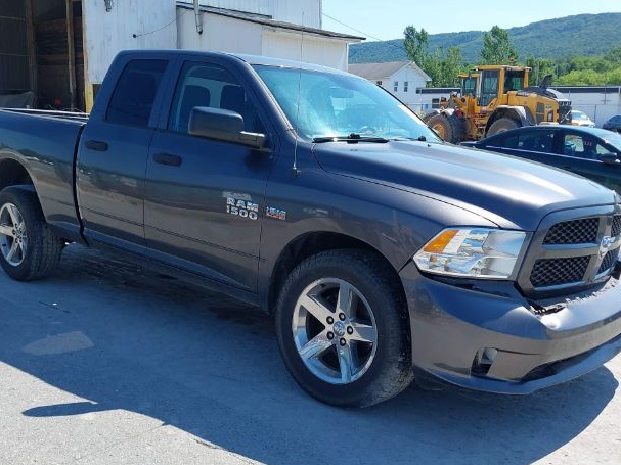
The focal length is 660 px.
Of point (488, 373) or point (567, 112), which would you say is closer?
point (488, 373)

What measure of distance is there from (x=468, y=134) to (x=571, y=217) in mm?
21270

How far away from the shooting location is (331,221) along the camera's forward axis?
148 inches

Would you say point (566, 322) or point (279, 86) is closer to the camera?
point (566, 322)

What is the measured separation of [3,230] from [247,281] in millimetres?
3191

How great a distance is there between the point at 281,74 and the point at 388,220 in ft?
5.54

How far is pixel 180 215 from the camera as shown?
4.61 meters

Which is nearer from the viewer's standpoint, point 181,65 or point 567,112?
point 181,65

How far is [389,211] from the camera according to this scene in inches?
139

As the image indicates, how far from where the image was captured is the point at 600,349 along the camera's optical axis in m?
3.75

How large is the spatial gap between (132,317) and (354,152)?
2.46m

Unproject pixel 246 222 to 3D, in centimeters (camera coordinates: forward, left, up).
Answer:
(421, 41, 7)

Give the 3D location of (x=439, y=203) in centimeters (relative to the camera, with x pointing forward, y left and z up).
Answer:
(348, -67, 15)

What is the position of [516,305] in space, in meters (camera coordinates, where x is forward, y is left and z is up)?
(3.31, -1.02, -0.36)

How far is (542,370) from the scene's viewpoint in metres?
3.46

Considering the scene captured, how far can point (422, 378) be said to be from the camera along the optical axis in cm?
346

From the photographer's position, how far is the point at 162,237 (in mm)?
4802

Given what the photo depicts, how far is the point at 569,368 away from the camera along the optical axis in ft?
11.6

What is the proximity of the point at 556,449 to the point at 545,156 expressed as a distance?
857cm

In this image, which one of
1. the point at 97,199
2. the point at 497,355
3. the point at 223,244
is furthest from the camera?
the point at 97,199

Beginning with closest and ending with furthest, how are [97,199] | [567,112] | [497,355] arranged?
[497,355], [97,199], [567,112]

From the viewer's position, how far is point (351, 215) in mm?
3678

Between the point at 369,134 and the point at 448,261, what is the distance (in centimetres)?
152
